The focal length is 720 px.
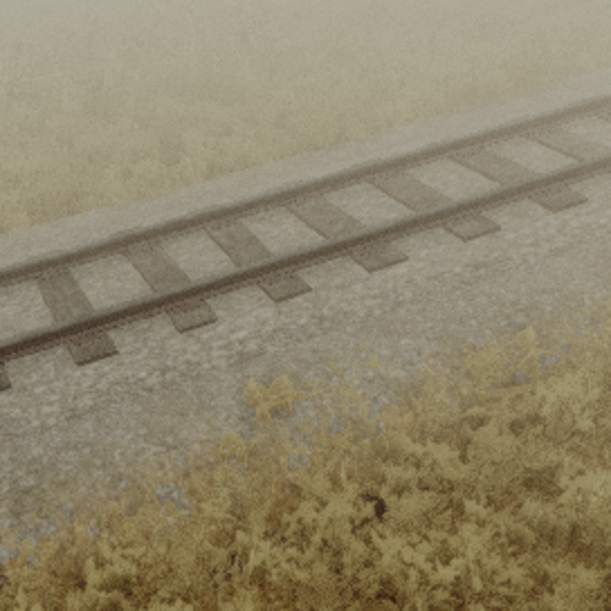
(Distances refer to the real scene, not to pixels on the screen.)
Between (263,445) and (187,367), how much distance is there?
1.23m

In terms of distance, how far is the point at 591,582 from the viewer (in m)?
4.83

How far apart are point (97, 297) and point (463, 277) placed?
3988 mm

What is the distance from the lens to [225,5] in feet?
69.8

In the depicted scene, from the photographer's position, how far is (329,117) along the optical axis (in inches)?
470

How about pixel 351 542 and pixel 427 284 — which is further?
pixel 427 284

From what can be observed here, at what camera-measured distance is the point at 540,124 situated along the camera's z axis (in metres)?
11.1

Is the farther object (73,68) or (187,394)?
(73,68)

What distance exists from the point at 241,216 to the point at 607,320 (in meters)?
4.32

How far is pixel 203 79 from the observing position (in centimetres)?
1489

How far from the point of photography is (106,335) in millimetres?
7208

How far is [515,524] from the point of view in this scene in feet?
18.3

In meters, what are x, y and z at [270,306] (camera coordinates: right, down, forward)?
(-0.39, 0.06, 7.64)

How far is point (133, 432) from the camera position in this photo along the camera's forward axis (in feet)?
20.5

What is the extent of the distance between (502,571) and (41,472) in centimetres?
378

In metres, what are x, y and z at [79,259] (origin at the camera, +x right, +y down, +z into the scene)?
(-2.70, -0.51, 8.54)

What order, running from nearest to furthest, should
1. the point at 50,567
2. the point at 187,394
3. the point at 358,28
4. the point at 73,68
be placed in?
the point at 50,567
the point at 187,394
the point at 73,68
the point at 358,28

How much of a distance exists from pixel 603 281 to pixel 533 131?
143 inches

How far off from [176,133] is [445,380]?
8.02 metres

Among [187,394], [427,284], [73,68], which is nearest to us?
[187,394]

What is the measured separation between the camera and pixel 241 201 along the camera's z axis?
9304 millimetres

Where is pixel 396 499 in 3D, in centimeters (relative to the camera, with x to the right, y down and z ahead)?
(72, 157, 567)
